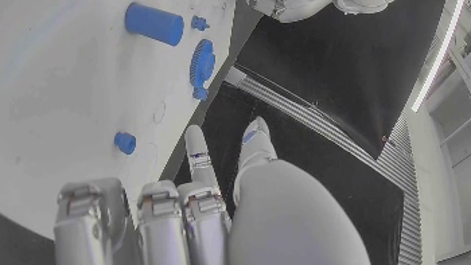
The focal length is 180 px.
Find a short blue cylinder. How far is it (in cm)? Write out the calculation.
Position in the image: (155, 22)
Opposite edges: (149, 38), (157, 9)
Size in the image = sqrt((157 - 149)**2 + (38 - 9)**2) = 30 px
Actual size ~ 1.5 cm
Depth = focal length * actual size / size in the image = 180 * 1.5 / 30 = 9.0 cm
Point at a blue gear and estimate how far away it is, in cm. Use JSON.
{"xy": [202, 67], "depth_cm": 24.6}
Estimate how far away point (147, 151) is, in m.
0.196
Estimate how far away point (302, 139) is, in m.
0.988
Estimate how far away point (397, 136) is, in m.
1.423
